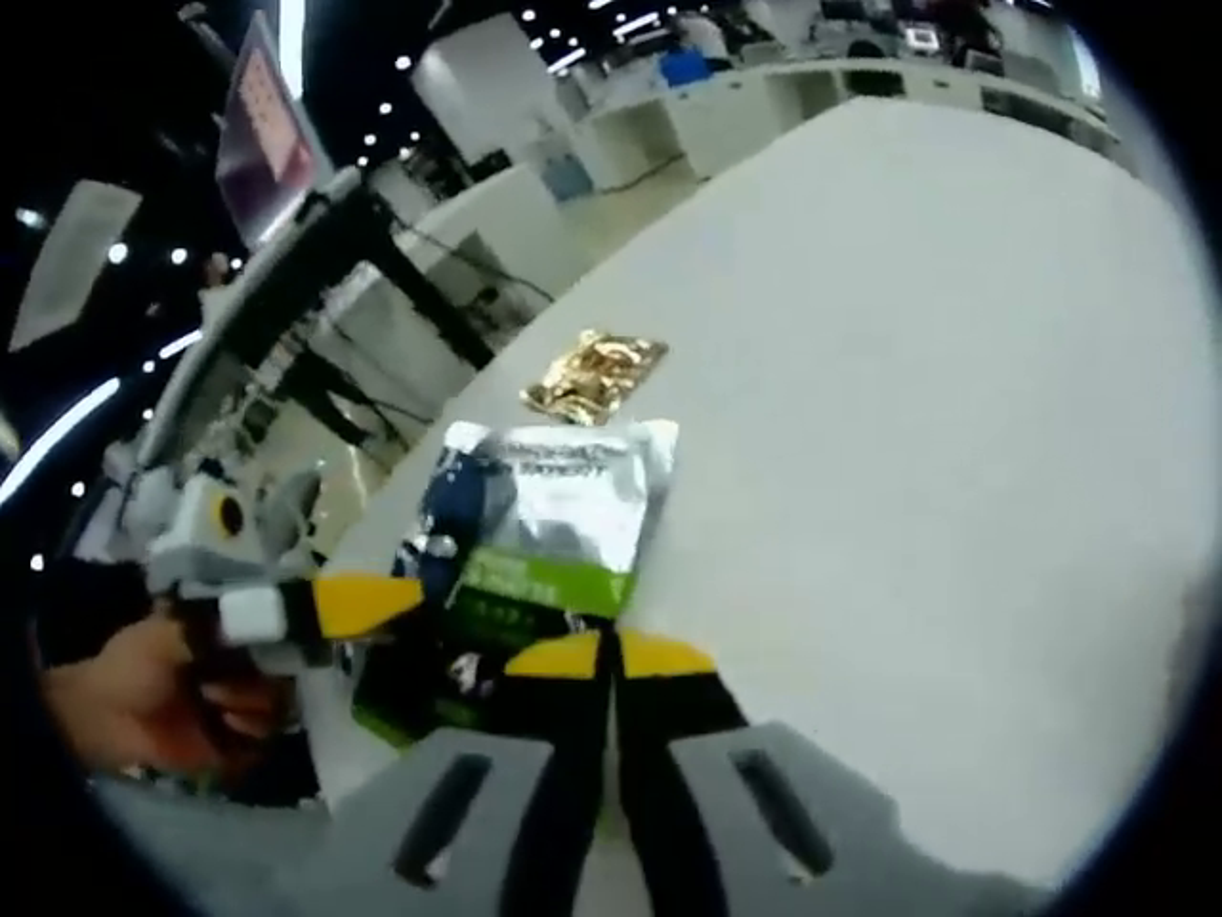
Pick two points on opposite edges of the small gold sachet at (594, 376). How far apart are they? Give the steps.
Physical span ≈ 6.4 cm
Edge pixels: (553, 417), (636, 336)
Apparent span = √((636 - 553)² + (417 - 336)²) = 116 px
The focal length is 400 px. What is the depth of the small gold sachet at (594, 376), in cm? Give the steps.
Depth = focal length · physical span / apparent span = 400 · 6.4 / 116 = 22.1 cm
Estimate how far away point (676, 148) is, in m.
2.737
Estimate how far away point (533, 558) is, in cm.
15.4
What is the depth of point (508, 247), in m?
1.536
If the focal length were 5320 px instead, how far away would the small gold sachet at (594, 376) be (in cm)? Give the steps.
Depth = focal length · physical span / apparent span = 5320 · 6.4 / 116 = 293.5 cm
